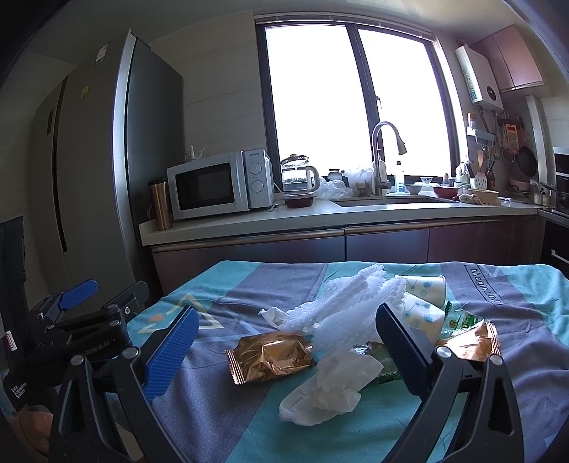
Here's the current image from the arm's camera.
### Is the microwave at x=217, y=183 more in the foreground than the spot at x=346, y=122? Answer yes or no.
Yes

### The counter at x=341, y=217 is how far from the camera?
~26.9 inches

### Distance from the spot at x=286, y=202 to the counter at x=341, y=217?
~12.5 inches

### Would the crumpled white tissue at x=334, y=385 be farther from the viewpoint than the gold foil wrapper at x=272, y=356? Answer yes or no.
No

### Estimate depth: the green packet at x=461, y=319.
~8.3 inches

### How far would I have to move to get from the microwave at x=217, y=183 to the crumpled white tissue at x=334, y=385 in a straight line?
~33.1 inches

### Which sits further from the lens, the spot at x=239, y=67 or the spot at x=282, y=303?
The spot at x=239, y=67

